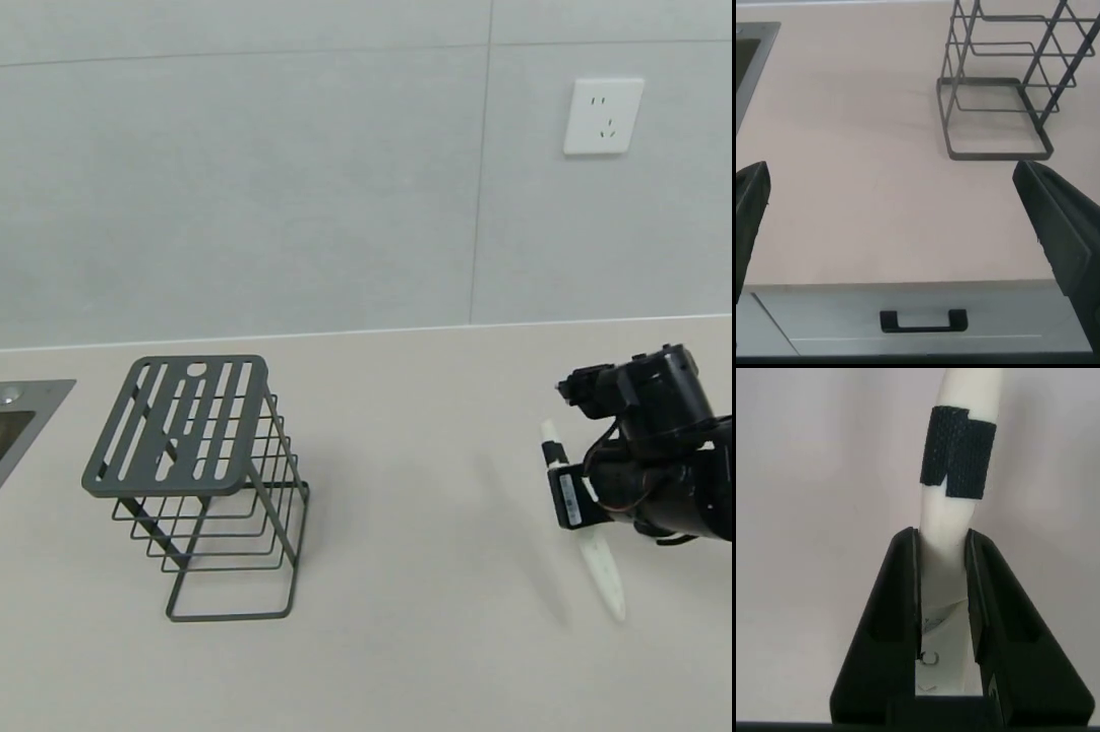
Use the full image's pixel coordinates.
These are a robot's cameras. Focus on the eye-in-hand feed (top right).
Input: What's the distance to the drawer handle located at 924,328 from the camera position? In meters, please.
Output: ~0.420 meters
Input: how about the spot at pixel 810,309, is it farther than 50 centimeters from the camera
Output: nope
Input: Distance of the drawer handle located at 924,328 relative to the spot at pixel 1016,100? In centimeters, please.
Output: ~33.9 centimeters
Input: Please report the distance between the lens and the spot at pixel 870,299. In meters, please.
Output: ~0.357 meters
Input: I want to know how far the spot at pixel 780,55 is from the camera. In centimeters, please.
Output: ~52.6 centimeters
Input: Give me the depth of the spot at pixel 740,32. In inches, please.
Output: ~22.3 inches
